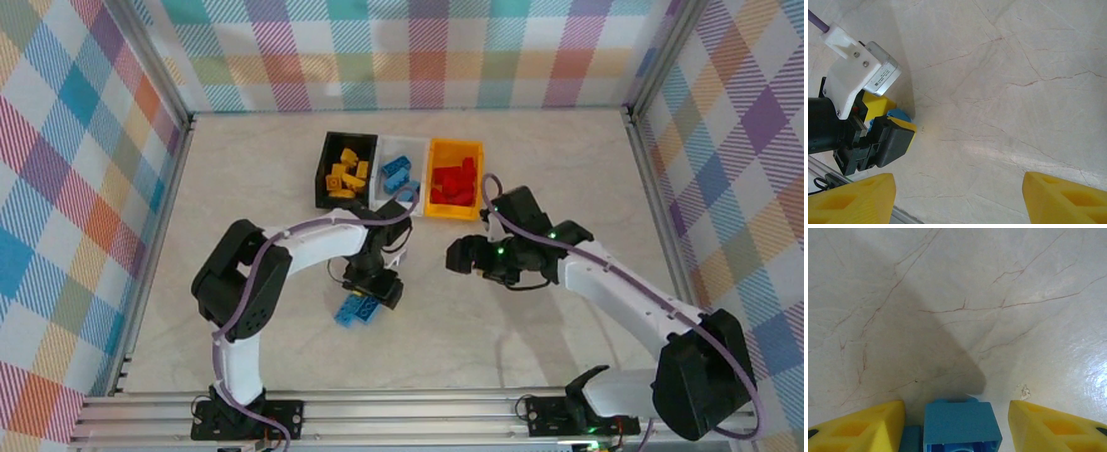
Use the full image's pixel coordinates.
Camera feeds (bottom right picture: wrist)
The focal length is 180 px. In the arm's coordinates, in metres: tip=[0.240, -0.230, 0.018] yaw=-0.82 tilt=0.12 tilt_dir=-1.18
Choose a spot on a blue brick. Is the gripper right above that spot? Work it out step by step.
Blue brick: pixel (962, 425)
Spot straight below the gripper: (956, 410)
Error right in the image ≈ 0.000 m
Error up in the image ≈ 0.008 m, ignoring height (the point only appears below the landing spot because of the viewpoint)
Image right, in the arm's axes = (cos(yaw), sin(yaw)) = (cos(-0.82), sin(-0.82)) = (0.682, -0.731)
Image up, in the arm's axes = (-sin(yaw), cos(yaw)) = (0.731, 0.682)
Move = error right × image right + error up × image up = 0.000 × (0.682, -0.731) + 0.008 × (0.731, 0.682) = (0.006, 0.005) m
Goal = tip + move = (0.240, -0.230) + (0.006, 0.005) = (0.246, -0.225) m
Distance to move = √(0.006² + 0.005²) = 0.008 m
Lined up (within 0.02 m)? 0.008 < 0.02, so yes
